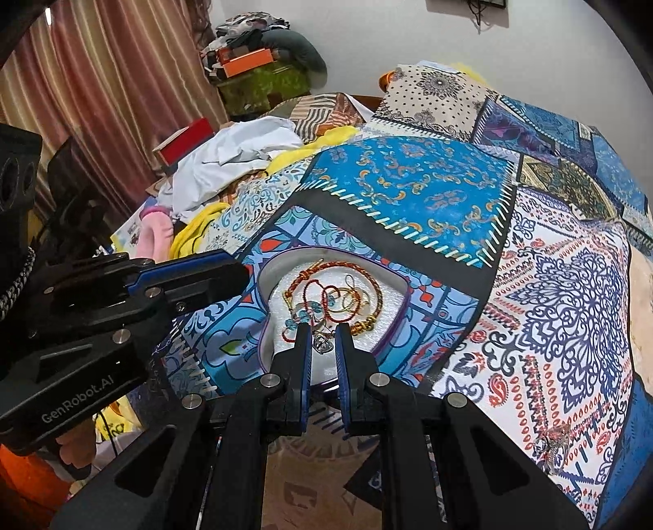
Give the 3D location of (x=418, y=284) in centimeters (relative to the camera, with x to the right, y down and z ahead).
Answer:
(7.7, 1.1, 18.4)

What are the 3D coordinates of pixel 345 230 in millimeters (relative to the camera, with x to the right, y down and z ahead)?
(24, -35, 219)

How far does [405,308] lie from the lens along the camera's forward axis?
0.464 feet

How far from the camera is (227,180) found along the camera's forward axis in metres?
0.602

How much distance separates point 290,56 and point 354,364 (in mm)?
1690

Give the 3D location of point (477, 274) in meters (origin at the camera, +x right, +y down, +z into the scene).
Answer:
(0.129, 0.004, 0.175)

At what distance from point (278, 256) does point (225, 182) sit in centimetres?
51.9

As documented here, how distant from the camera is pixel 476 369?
0.348ft

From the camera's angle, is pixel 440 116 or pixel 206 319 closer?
pixel 206 319

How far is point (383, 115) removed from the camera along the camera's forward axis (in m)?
0.475

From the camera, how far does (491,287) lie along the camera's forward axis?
0.165m

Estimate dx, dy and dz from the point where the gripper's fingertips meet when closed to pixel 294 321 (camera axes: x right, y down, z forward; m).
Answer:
(-0.016, -0.004, 0.024)

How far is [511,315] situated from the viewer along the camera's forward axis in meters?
0.122

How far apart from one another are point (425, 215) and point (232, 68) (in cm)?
146.4

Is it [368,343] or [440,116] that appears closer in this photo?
[368,343]

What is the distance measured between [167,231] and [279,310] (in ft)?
1.739

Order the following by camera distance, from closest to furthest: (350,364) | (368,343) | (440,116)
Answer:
1. (350,364)
2. (368,343)
3. (440,116)

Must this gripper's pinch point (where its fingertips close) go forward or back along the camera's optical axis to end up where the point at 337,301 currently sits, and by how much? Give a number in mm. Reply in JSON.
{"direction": "forward", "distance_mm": 31}

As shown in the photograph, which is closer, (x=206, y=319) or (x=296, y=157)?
(x=206, y=319)

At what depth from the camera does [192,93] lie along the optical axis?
122.0cm

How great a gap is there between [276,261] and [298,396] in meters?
0.118

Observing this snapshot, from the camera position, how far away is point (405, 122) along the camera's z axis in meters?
0.446

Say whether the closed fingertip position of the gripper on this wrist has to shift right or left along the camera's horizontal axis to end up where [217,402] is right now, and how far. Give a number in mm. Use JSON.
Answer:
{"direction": "left", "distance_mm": 34}

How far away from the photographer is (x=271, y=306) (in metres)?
0.160

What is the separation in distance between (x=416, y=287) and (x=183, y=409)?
0.563ft

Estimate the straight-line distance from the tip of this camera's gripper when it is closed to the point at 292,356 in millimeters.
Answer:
38

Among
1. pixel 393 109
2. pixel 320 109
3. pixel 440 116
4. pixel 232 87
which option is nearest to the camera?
pixel 440 116
